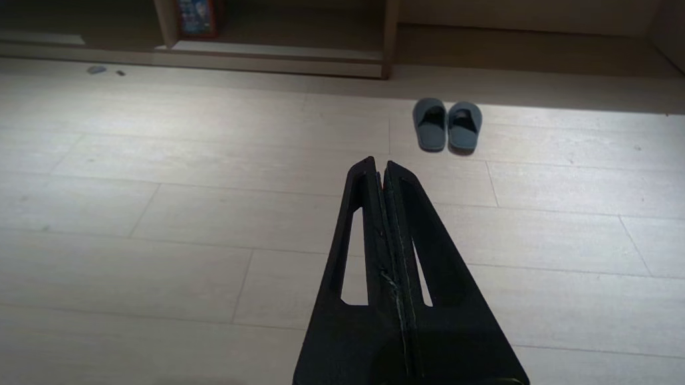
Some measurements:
How far into the scene is the point at <114, 314>, counting from the camera? I need it in centimetres. Digits only. Answer: 86.6
Can you see whether the point at <22, 164> or the point at <614, 88> is farther from the camera? Answer: point at <614, 88>
The point at <50, 135> and the point at <539, 349>: distance? I need it in centimetres. Digits only. Answer: 142.9
How far off is the point at <48, 330> from whoever took this picture? I need it in centimetres. Digits only. Answer: 83.7
I want the one farther from the camera, the point at <539, 349> or the point at <44, 156>. Answer: point at <44, 156>
